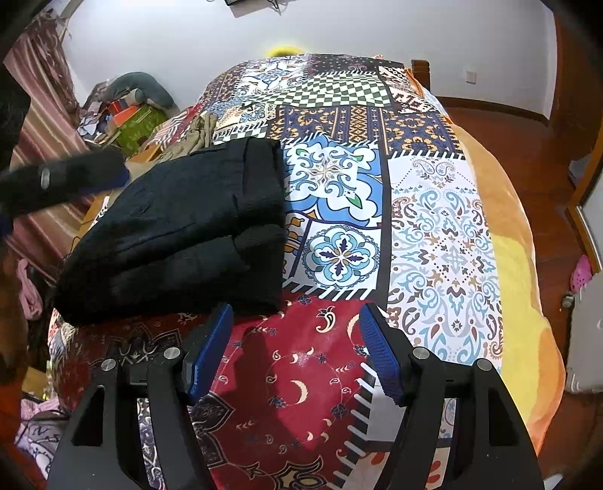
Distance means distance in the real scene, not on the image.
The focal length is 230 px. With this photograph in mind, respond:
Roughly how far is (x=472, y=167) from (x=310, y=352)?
253 millimetres

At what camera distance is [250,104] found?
36.8cm

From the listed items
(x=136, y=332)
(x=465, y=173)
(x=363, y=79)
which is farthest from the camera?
(x=363, y=79)

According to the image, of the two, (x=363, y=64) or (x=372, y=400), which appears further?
(x=363, y=64)

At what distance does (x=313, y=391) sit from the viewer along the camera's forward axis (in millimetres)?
115

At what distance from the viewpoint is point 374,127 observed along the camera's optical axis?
27.8 cm

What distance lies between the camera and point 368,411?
104 mm

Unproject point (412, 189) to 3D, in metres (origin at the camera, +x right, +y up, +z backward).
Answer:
(0.117, 0.060, -0.205)

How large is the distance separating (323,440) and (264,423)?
0.110ft

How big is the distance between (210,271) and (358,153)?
22.1cm

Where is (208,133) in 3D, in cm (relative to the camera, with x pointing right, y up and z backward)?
(-16.0, 21.7, -37.2)

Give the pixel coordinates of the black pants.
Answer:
[181,230]

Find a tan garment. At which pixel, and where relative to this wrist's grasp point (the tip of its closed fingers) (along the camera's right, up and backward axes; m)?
(196,135), offset (-0.180, 0.243, -0.228)

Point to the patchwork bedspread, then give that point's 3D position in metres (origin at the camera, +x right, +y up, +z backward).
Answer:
[444, 233], at (0.125, 0.014, -0.166)

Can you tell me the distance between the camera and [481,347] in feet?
0.368

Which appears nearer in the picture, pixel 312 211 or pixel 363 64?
pixel 312 211

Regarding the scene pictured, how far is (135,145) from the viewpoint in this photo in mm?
1208

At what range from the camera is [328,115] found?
1.078ft

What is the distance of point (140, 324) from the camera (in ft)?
0.441

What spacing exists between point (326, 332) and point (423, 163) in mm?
202
